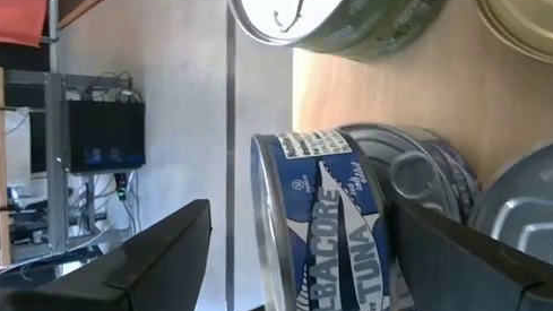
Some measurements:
Distance of the surface at <190, 309> from the lens?
Roughly 0.3 ft
Distance of the blue albacore tin seen at <331, 243> from the lens?
Roughly 0.3 ft
Distance of the surface at <60, 83> from the lens?
Roughly 7.8 ft
